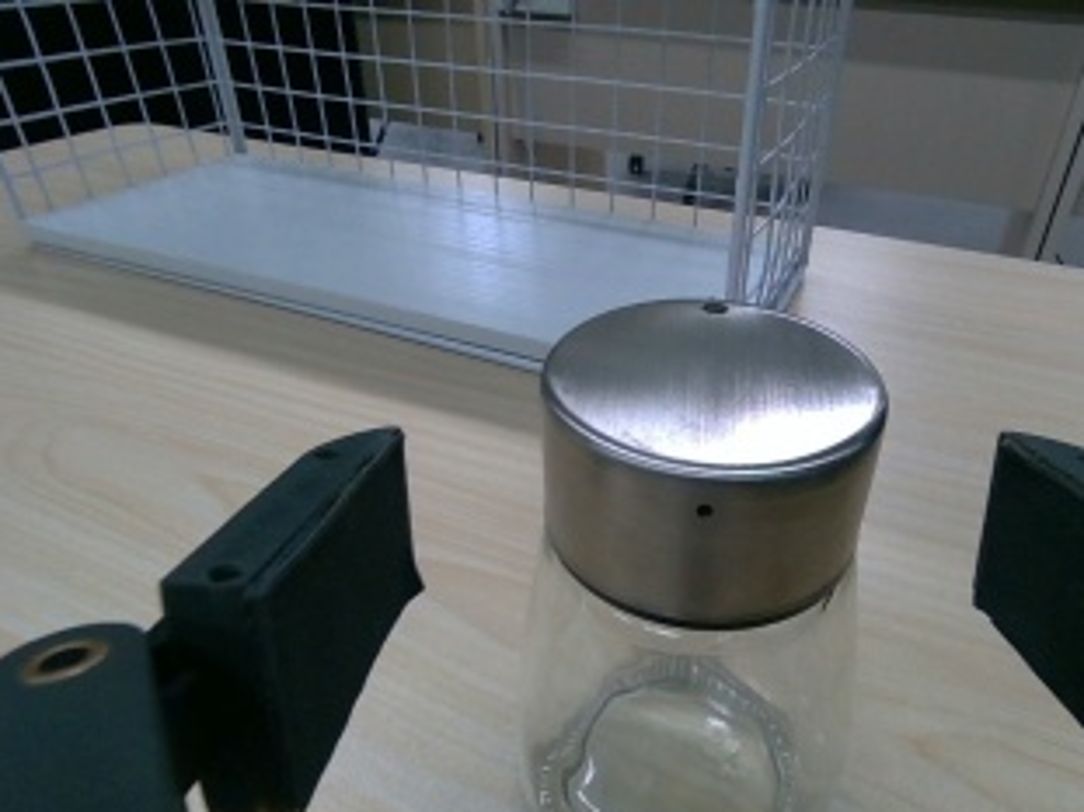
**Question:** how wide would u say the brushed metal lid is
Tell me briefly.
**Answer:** The width across the brushed metal lid works out to 4.7 cm.

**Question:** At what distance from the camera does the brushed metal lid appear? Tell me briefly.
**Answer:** In camera coordinates, the brushed metal lid has a depth of 10.9 cm.

